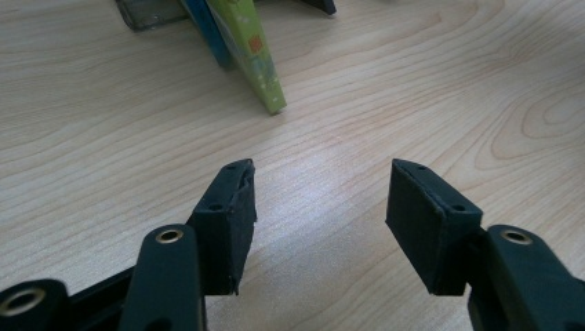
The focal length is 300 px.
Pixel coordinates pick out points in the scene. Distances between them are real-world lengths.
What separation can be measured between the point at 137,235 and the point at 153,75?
109 millimetres

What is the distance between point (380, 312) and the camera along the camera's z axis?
0.106 m

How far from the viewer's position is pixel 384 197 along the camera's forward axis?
0.446ft

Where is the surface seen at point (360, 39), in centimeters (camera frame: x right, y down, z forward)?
(5.0, -9.5, 22.3)

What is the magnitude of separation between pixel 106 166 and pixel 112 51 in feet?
0.334

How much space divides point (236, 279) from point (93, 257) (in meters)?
0.074

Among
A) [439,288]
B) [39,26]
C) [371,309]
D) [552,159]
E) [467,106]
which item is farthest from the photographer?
[39,26]

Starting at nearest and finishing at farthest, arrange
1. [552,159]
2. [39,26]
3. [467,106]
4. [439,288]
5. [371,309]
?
[439,288], [371,309], [552,159], [467,106], [39,26]

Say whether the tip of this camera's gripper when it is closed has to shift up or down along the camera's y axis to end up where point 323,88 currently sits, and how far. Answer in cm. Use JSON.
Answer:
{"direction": "up", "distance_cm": 5.5}

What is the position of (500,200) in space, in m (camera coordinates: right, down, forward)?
(0.096, 0.016, 0.138)

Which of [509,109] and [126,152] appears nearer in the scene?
[126,152]

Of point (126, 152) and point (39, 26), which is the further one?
point (39, 26)

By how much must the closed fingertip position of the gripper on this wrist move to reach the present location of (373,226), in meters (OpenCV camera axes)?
(0.024, 0.018, 0.013)

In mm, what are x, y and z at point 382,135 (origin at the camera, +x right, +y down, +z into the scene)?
(48, -16, 161)

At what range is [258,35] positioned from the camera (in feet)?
0.402

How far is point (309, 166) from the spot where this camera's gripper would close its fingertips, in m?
0.033

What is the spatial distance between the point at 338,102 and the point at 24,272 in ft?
0.528

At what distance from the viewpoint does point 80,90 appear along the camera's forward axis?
17.2 cm

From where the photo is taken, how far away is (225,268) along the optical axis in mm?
71

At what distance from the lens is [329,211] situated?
13.0cm

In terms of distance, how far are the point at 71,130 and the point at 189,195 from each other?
78 mm

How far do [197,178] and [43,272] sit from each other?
6.5cm

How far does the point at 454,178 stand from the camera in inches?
5.70

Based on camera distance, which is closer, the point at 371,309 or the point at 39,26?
the point at 371,309

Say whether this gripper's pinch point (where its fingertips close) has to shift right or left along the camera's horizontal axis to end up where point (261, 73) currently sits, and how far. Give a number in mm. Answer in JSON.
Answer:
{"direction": "left", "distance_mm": 24}

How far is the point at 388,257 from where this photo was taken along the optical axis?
0.119m

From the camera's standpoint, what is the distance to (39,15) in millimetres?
223
